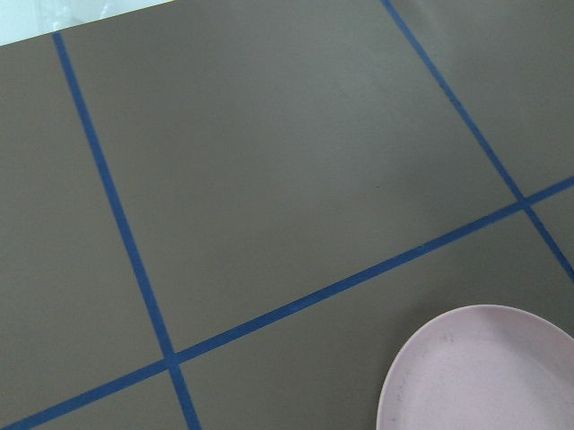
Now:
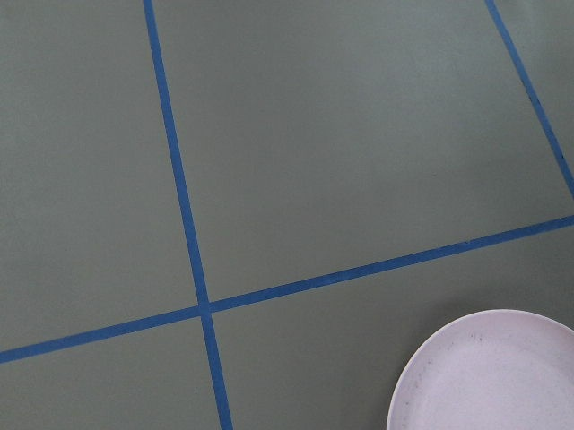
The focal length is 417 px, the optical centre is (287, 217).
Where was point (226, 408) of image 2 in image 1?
out of view
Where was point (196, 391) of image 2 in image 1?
out of view
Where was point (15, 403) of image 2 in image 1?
out of view
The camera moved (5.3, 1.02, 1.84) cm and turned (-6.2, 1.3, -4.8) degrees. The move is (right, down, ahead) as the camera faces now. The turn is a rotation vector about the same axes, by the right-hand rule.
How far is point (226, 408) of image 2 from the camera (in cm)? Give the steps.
Match in image 1: out of view, so can't triangulate
Depth by eye ≈ 33.9 cm
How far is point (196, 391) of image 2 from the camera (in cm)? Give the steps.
Match in image 1: out of view, so can't triangulate
Depth by eye ≈ 34.0 cm
